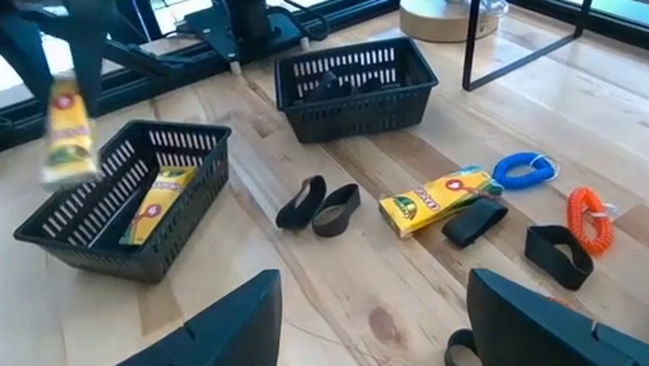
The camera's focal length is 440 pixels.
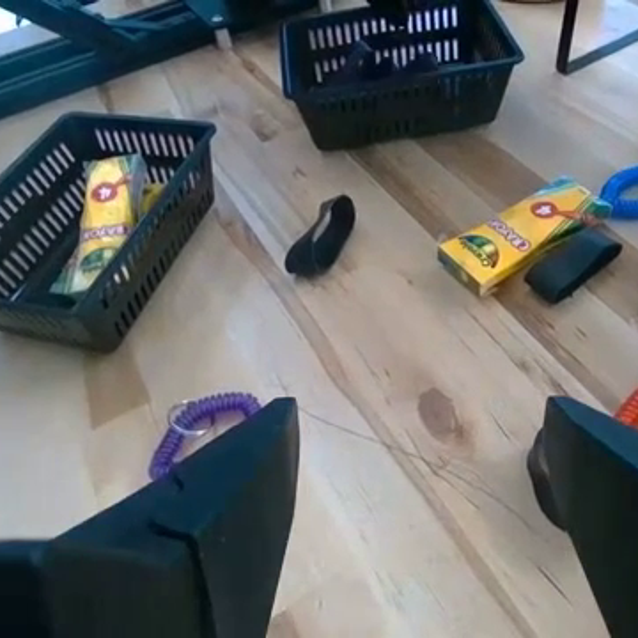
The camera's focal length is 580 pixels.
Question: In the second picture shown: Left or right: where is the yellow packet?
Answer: Right

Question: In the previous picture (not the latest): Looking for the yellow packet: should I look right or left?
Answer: Left

